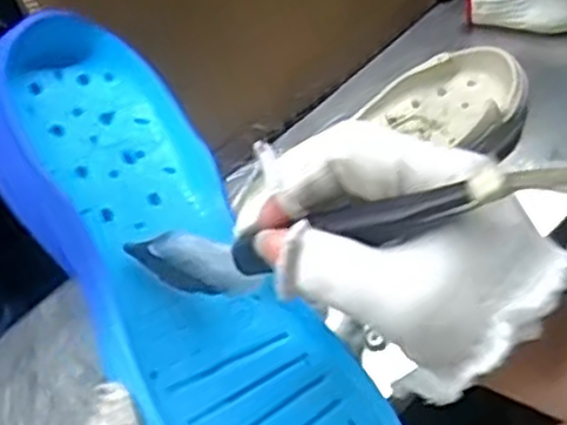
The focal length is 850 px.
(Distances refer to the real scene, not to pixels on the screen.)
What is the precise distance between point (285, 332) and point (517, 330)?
0.133 metres

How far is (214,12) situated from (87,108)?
24.3 centimetres

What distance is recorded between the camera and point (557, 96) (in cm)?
67.8

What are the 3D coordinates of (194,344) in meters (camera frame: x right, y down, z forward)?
(-0.038, 0.056, 0.365)

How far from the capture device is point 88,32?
0.395m

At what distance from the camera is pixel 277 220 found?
1.006 ft

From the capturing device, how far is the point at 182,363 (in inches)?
14.04

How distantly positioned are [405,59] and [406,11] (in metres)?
0.039

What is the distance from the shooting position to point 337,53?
678 millimetres

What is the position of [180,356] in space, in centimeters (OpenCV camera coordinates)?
(-4.3, 6.0, 35.8)

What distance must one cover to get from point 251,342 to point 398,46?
1.348ft

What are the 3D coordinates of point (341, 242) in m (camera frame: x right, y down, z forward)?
(0.020, 0.010, 0.294)

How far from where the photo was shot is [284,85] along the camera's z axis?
25.94 inches

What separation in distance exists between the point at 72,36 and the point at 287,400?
0.611 ft

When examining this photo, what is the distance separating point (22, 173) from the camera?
358 millimetres

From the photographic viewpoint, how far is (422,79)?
0.656 meters

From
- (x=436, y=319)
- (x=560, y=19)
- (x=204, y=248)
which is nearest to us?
(x=436, y=319)

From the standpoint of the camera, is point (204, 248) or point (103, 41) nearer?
point (204, 248)

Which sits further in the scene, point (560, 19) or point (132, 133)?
point (560, 19)

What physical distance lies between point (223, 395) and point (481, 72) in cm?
39.2

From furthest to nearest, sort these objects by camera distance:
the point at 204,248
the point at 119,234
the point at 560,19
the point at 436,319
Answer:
the point at 560,19 > the point at 119,234 > the point at 204,248 > the point at 436,319

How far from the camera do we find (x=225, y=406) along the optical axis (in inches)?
14.02

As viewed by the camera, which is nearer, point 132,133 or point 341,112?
point 132,133
